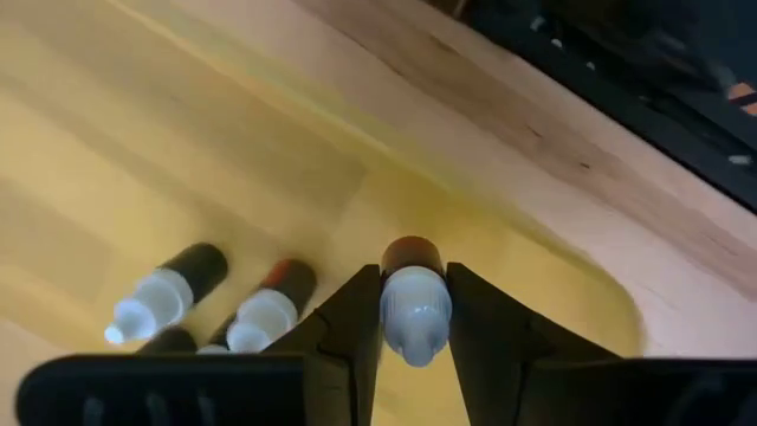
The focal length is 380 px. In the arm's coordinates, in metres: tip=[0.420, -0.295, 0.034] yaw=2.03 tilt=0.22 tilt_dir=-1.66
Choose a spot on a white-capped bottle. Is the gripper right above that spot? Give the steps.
White-capped bottle: pixel (413, 302)
Where the gripper would land: (417, 283)
Offset right in the picture: about 0.002 m
Offset up in the picture: about 0.006 m (measured parallel to the ground, though from here the point appears below the landing spot)
Picture right, in the arm's axes = (cos(yaw), sin(yaw)) = (cos(2.03), sin(2.03)) = (-0.443, 0.896)
Picture up, in the arm's axes = (-sin(yaw), cos(yaw)) = (-0.896, -0.443)
Move = offset right * picture right + offset up * picture up = 0.002 * (-0.443, 0.896) + 0.006 * (-0.896, -0.443) = (-0.006, -0.001) m
Target = tip + move = (0.420, -0.295) + (-0.006, -0.001) = (0.414, -0.296) m
Distance to move = sqrt((-0.006)^2 + (-0.001)^2) = 0.006 m
Lined up (within 0.02 m)? 0.006 < 0.02, so yes
